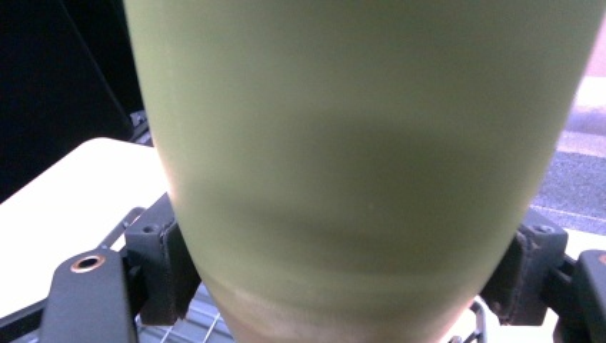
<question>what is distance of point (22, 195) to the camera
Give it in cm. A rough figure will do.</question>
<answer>38cm</answer>
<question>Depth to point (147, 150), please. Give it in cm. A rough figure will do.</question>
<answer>43cm</answer>
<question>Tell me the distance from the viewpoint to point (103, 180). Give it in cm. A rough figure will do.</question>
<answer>40cm</answer>
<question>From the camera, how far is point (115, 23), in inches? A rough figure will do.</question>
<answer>42in</answer>
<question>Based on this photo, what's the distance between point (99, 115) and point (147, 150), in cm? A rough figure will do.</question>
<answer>87cm</answer>
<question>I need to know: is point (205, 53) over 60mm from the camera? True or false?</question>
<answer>false</answer>
